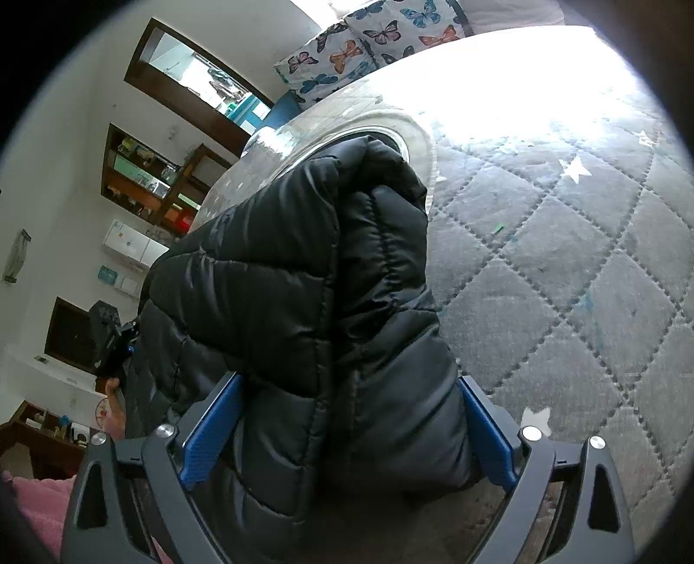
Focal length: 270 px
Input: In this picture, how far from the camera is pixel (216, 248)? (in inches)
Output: 5 in.
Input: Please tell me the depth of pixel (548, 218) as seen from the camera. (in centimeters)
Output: 12 cm.
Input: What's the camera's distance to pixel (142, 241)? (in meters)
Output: 3.24 m.
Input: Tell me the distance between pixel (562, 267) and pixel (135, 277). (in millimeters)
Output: 4998 mm.
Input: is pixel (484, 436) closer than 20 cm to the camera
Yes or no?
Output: Yes.
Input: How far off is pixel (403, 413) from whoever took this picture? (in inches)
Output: 3 in.
